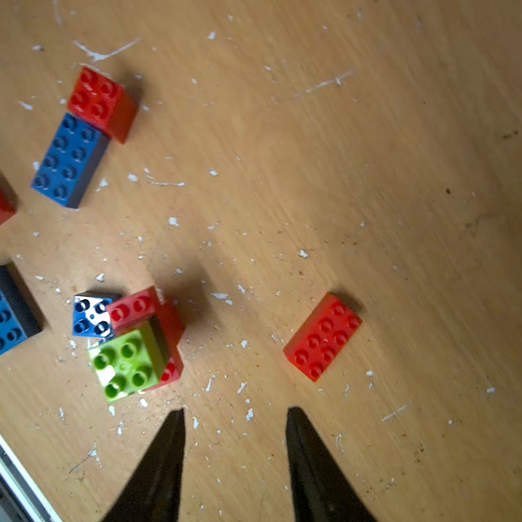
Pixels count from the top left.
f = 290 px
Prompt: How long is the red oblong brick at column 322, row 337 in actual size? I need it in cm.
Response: 6.2

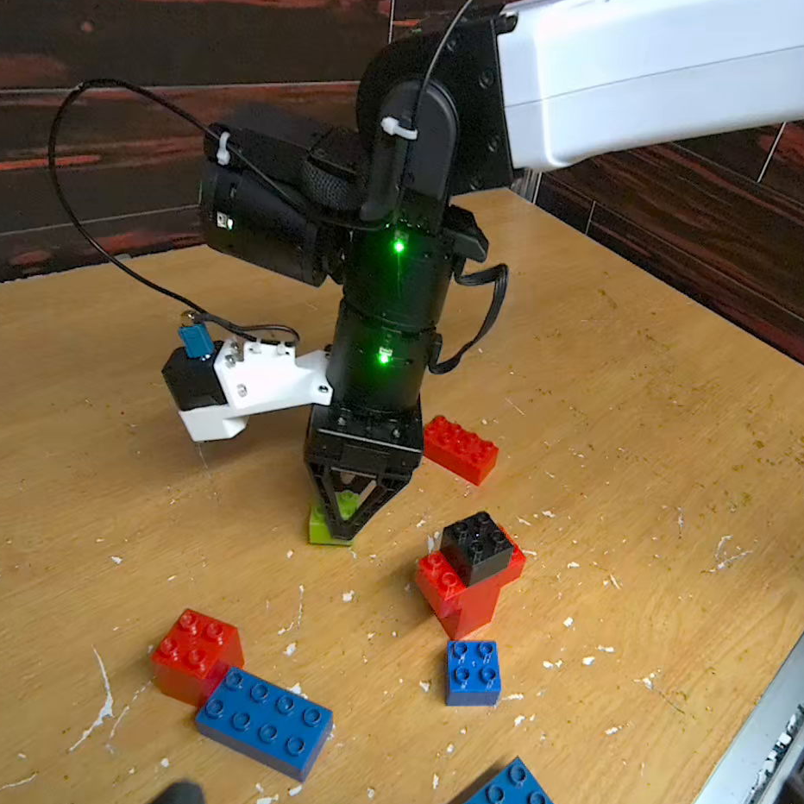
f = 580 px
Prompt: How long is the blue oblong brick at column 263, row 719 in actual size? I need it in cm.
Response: 6.6

